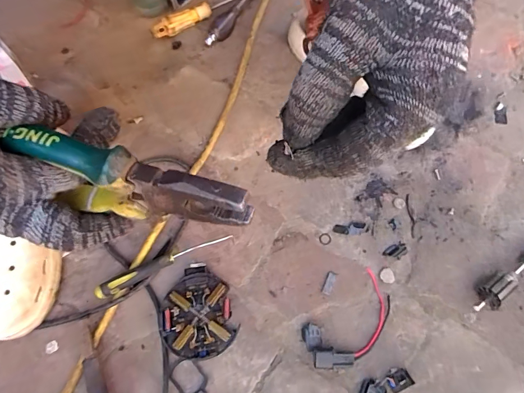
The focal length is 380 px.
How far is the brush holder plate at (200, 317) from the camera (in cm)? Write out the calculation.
Edges: (200, 262), (200, 359)
Real size ≈ 10.8 cm
Size in the image = 359 − 262 = 97 px
Depth = focal length × real size ÷ size in the image = 380 × 10.8 ÷ 97 = 42.3 cm
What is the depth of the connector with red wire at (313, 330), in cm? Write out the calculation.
Edges: (314, 365), (389, 297)
Real size ≈ 11.2 cm
Size in the image = √((389 − 314)² + (365 − 297)²) = 101 px
Depth = focal length × real size ÷ size in the image = 380 × 11.2 ÷ 101 = 42.1 cm
